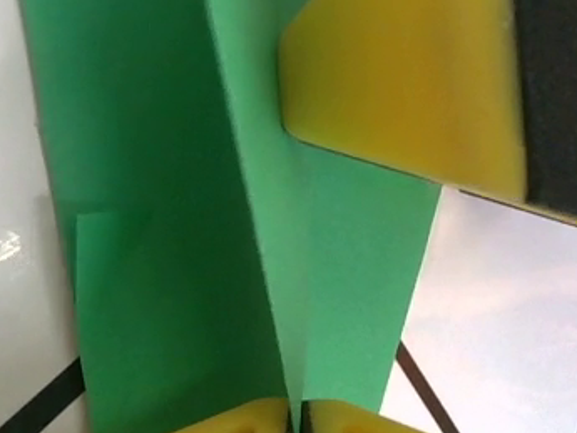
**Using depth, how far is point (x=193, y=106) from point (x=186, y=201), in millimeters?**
16 mm

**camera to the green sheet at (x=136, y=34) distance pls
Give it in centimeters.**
10.0 cm

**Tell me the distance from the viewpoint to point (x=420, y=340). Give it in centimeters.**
13.4 cm

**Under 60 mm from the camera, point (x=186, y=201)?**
no

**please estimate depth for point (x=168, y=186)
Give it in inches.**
3.9 in

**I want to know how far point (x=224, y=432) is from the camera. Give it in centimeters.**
8.0 cm

